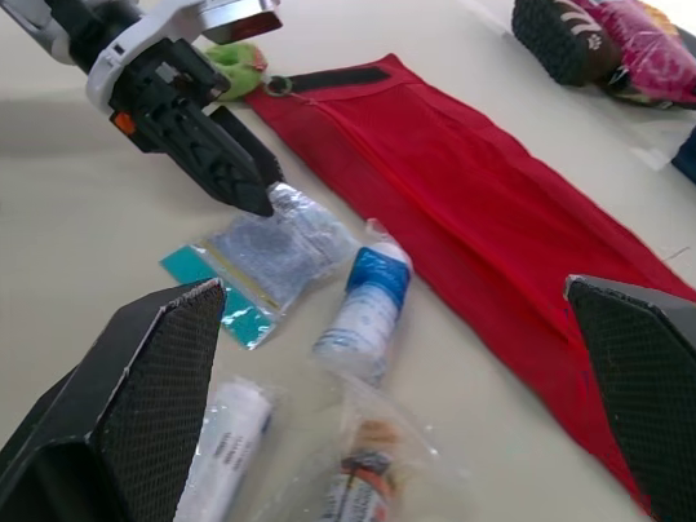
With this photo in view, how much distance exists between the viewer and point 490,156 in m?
0.404

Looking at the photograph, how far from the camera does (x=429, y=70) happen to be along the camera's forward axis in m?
0.509

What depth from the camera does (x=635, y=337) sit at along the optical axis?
7.9cm

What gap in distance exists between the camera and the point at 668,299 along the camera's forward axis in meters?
0.080

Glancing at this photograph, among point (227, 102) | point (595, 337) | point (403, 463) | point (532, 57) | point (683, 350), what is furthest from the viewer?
point (532, 57)

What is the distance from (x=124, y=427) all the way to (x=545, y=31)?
625 millimetres

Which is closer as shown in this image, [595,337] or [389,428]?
[595,337]

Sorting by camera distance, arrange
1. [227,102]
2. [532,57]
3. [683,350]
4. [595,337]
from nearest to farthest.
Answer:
1. [683,350]
2. [595,337]
3. [227,102]
4. [532,57]

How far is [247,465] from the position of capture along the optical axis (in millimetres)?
203

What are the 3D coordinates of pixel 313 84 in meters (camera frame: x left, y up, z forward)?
(0.030, 0.149, 0.429)

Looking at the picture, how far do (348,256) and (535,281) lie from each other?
0.397 ft

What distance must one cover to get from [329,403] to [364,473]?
44mm

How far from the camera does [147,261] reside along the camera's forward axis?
0.277m

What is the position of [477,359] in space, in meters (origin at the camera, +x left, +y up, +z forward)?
(-0.071, -0.055, 0.279)

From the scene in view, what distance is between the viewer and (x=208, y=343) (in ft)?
0.308

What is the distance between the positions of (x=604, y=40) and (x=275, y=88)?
357 millimetres

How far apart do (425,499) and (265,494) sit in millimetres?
70

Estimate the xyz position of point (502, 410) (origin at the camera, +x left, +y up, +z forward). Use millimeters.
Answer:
(-80, -77, 260)

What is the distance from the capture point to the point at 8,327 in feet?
0.776

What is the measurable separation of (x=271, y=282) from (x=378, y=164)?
13.2 cm

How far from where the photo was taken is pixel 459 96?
48.7 cm

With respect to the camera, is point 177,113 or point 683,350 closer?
point 683,350

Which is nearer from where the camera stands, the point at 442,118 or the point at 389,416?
the point at 389,416
